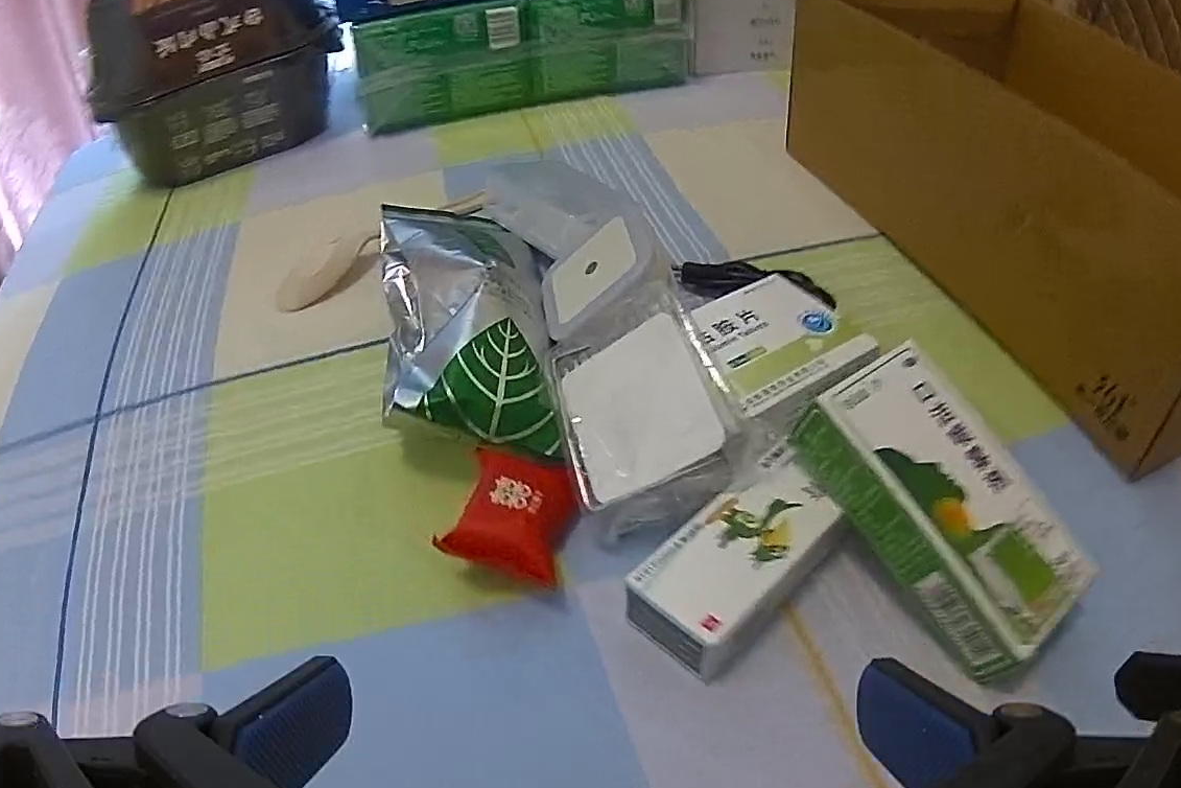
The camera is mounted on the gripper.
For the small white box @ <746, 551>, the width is 0.041 m.
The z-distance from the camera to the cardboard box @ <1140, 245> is 0.253 m.
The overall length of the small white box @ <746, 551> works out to 0.080 m.
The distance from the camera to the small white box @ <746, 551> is 0.257 m.
